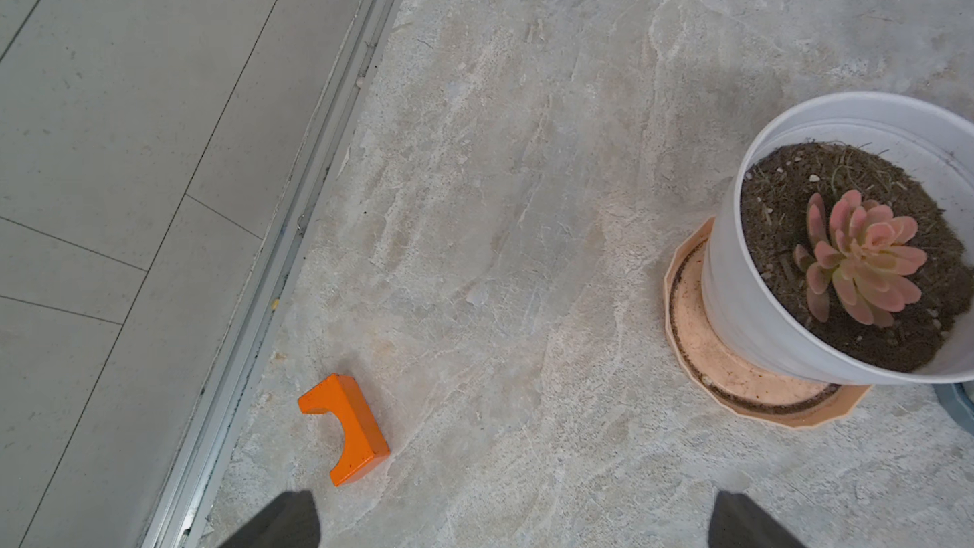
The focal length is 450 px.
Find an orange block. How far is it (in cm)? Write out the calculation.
Pixel: (338, 394)
Opposite edges: (320, 383), (364, 473)
Size in the image = √((364 - 320)² + (473 - 383)²) = 100 px
Actual size ≈ 6.0 cm
Distance from the camera = focal length × actual size / size in the image = 450 × 6.0 / 100 = 27.0 cm
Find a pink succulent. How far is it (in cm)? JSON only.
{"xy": [863, 260], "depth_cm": 21.5}
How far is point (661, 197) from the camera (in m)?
0.342
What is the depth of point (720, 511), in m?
0.088
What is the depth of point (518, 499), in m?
0.288
